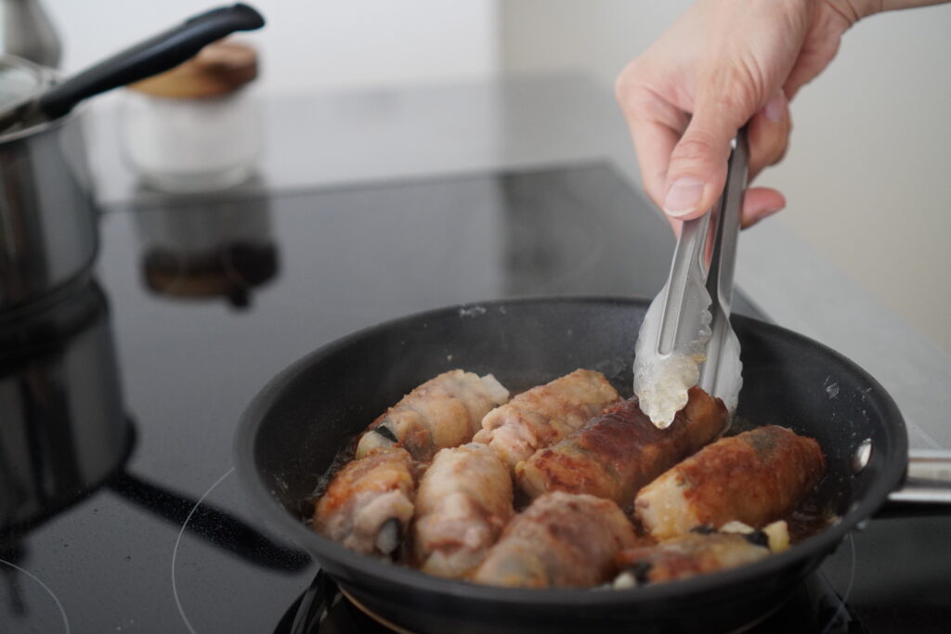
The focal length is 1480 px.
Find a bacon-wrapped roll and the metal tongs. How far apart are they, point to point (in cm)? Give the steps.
Bacon-wrapped roll: at (622, 449), depth ≈ 65.3 cm
Metal tongs: at (695, 311), depth ≈ 69.3 cm
Difference in the image plane ≈ 7.2 cm
Depth difference = 69.3 − 65.3 = 4.0 cm
Total distance = √(difference in the image plane² + depth difference²) = √(7.2² + 4.0²) = 8.2 cm
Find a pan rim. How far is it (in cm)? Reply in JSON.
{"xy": [552, 595], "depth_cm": 53.4}
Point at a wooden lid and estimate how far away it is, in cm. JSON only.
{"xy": [205, 73], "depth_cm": 104.5}
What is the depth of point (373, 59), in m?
1.51
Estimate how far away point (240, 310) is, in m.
0.93
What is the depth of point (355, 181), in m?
1.14
